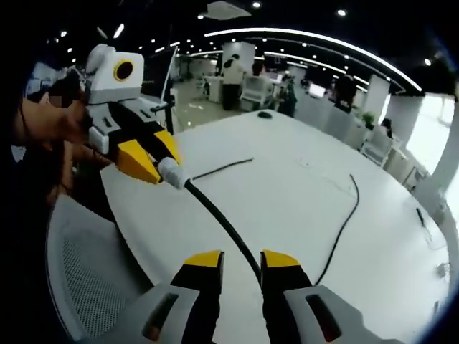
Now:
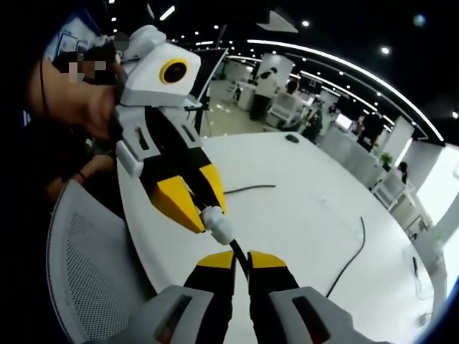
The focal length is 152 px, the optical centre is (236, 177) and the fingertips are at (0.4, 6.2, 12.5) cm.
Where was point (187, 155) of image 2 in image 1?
[144, 127]
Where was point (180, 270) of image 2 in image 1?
[175, 257]
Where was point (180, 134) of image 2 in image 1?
[137, 114]
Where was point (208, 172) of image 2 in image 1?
[162, 136]
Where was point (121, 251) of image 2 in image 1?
[114, 251]
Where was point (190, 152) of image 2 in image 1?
[146, 124]
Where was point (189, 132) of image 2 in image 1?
[146, 113]
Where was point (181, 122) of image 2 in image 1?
[138, 108]
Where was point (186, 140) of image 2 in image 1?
[142, 117]
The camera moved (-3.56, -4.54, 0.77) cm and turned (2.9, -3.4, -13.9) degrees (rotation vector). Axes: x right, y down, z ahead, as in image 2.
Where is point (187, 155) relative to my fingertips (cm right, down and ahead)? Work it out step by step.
In image 1: (144, 127)
Lens distortion: too large to triangulate
Depth by eye ≈ 13.6 cm
Right of the camera ≈ -4.6 cm
Down from the camera ≈ -2.1 cm
Offset = (right, down, depth) - fingertips = (-4.6, -2.1, 13.6) - (0.4, 6.2, 12.5) = (-5.0, -8.3, 1.1) cm
Between the fingers? no
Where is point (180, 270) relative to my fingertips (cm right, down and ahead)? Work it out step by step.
In image 1: (175, 257)
Lens distortion: too large to triangulate
Depth by eye ≈ 23.1 cm
Right of the camera ≈ -10.5 cm
Down from the camera ≈ 17.3 cm
Offset = (right, down, depth) - fingertips = (-10.5, 17.3, 23.1) - (0.4, 6.2, 12.5) = (-10.9, 11.1, 10.6) cm
Between the fingers? no
